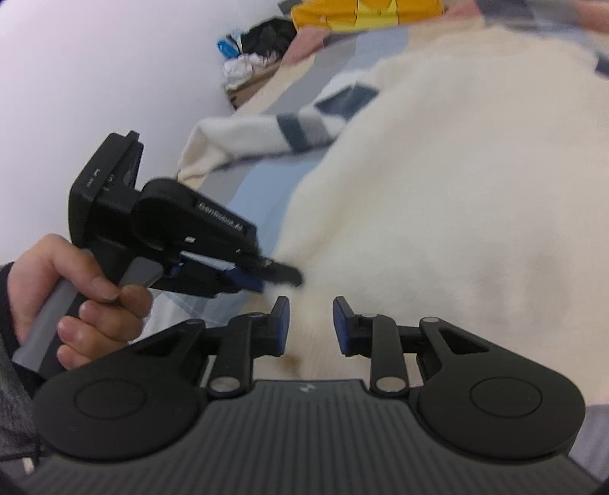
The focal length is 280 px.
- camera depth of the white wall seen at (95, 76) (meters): 0.85
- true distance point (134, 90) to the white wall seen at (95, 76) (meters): 0.23
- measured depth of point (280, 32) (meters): 1.16
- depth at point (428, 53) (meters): 0.44
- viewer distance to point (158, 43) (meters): 1.03
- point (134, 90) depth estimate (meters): 1.02
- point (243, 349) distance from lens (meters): 0.07
